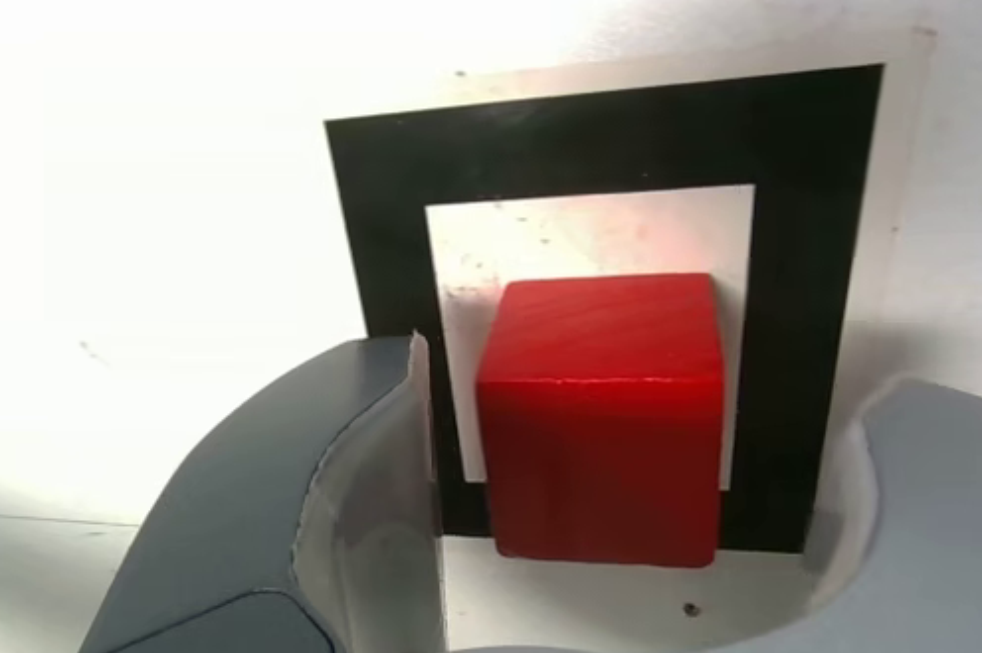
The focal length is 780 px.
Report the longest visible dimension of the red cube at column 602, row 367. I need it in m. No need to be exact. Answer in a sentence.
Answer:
It measures roughly 0.05 metres.
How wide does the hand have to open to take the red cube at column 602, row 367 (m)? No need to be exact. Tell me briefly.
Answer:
About 0.04 metres across.
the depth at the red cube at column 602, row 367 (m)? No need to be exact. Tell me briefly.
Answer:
Approximately 0.13 metres.
